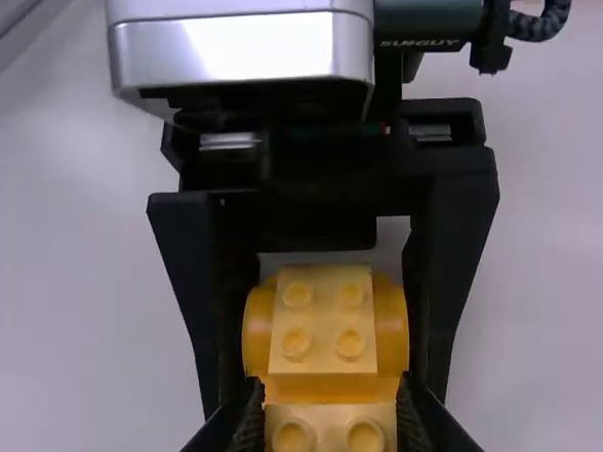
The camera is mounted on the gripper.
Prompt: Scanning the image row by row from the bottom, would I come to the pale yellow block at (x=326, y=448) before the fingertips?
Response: Yes.

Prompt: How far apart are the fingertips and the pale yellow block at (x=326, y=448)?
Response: 1.1 centimeters.

